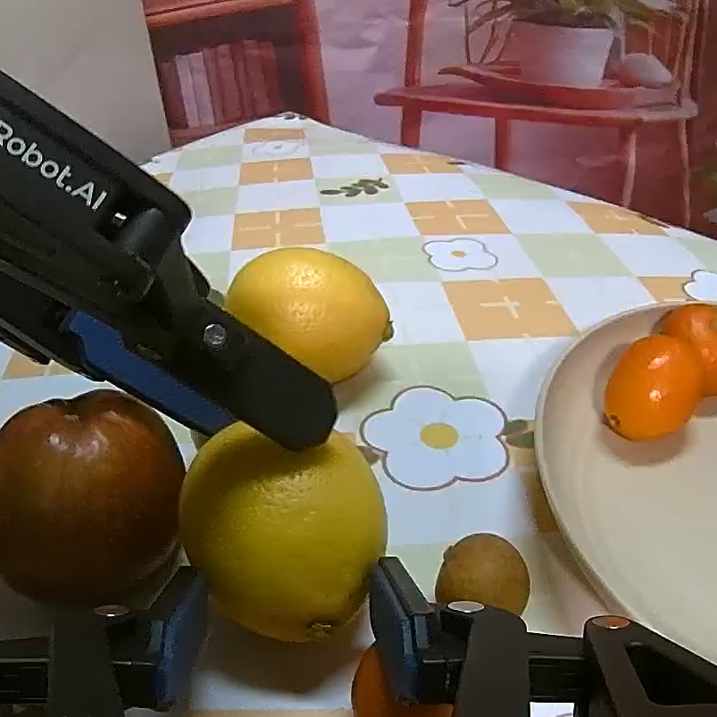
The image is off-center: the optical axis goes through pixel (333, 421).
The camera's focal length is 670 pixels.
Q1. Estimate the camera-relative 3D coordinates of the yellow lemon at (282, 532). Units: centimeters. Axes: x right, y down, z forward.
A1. (-0.2, 2.3, 14.2)

